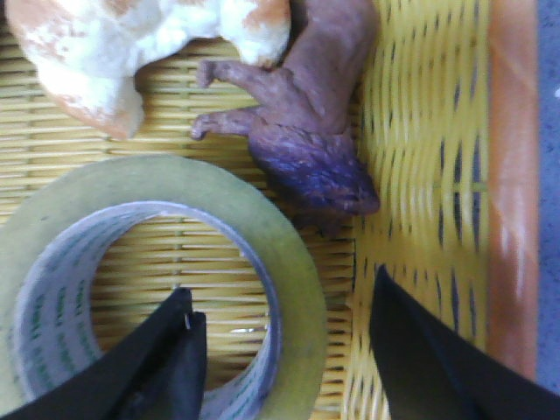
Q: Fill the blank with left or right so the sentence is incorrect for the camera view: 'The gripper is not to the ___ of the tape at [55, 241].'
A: right
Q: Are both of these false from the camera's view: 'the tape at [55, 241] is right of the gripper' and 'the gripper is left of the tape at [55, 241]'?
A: yes
